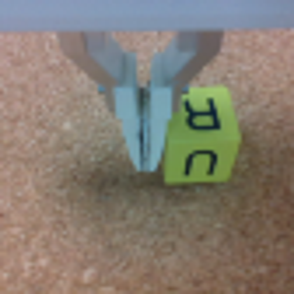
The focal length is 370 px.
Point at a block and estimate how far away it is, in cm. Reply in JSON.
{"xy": [204, 138], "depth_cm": 16.1}
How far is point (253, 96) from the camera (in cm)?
22.2
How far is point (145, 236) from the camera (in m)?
0.183
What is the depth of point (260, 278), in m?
0.163
